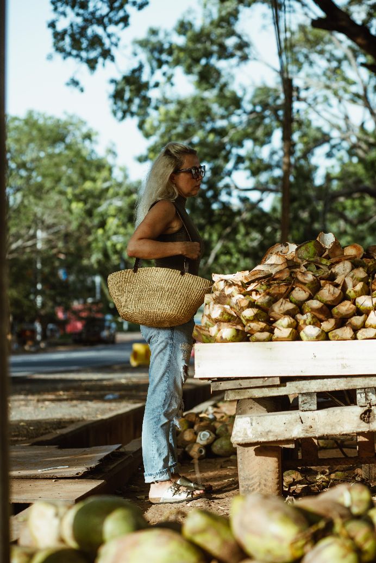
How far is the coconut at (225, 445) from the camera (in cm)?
522.3
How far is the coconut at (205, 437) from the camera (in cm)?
531.6
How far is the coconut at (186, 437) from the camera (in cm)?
547.3
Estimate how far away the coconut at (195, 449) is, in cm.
524.6
